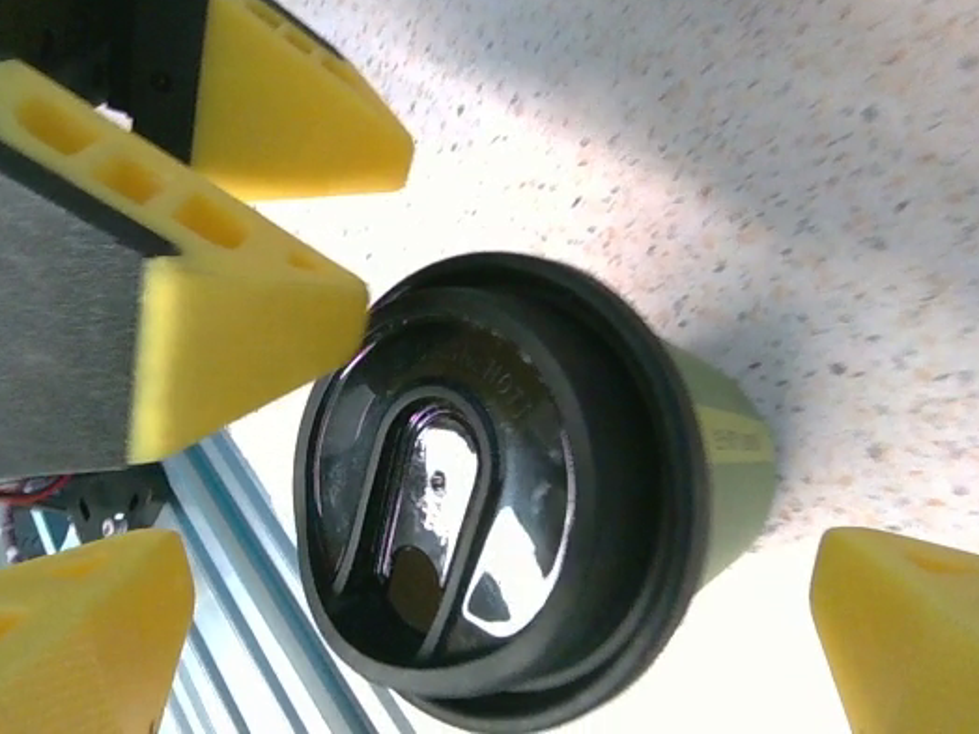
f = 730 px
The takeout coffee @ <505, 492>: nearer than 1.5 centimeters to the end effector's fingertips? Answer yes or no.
no
